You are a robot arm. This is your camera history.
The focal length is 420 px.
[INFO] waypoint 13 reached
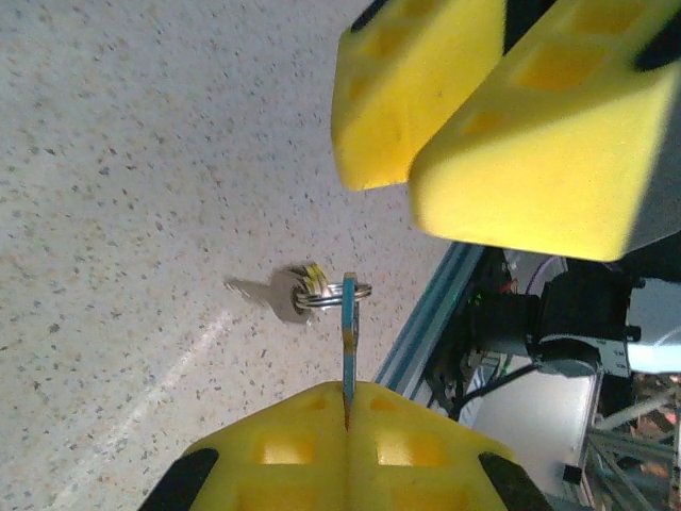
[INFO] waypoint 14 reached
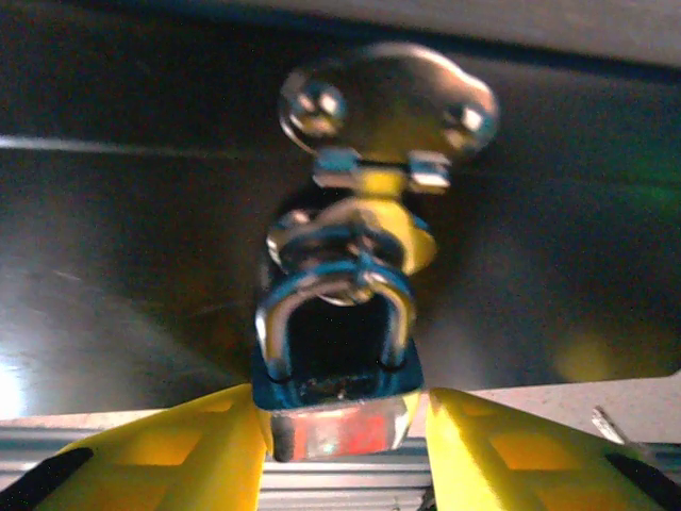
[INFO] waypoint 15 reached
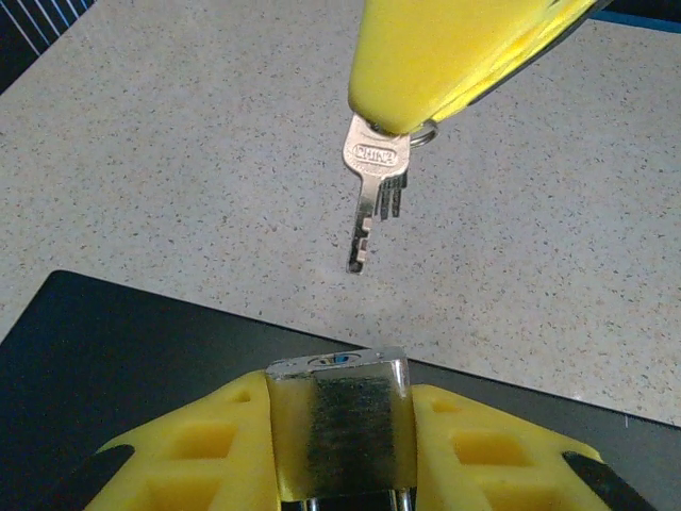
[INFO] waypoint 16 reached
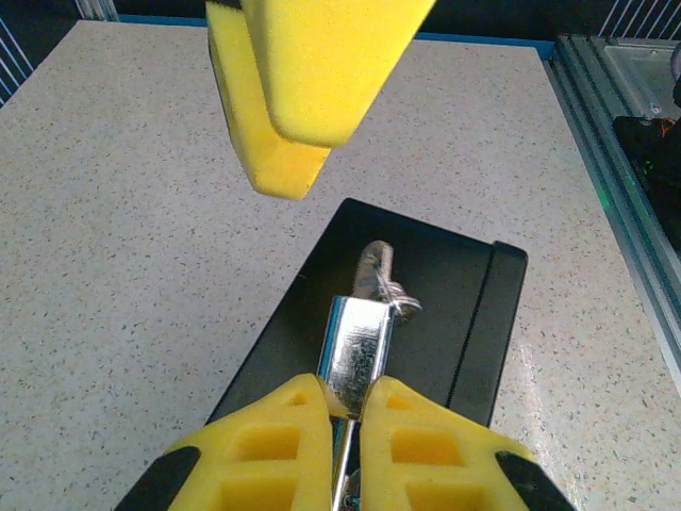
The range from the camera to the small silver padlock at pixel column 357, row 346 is 9 cm.
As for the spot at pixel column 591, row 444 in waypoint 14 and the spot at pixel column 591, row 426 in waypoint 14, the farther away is the spot at pixel column 591, row 426 in waypoint 14.
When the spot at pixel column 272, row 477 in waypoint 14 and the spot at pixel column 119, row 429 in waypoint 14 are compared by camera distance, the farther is the spot at pixel column 272, row 477 in waypoint 14.
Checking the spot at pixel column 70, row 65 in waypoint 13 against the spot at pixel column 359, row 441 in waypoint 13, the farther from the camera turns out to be the spot at pixel column 70, row 65 in waypoint 13.
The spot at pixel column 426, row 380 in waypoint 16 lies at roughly 15 cm from the camera.
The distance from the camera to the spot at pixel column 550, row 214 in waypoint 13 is 7 cm.
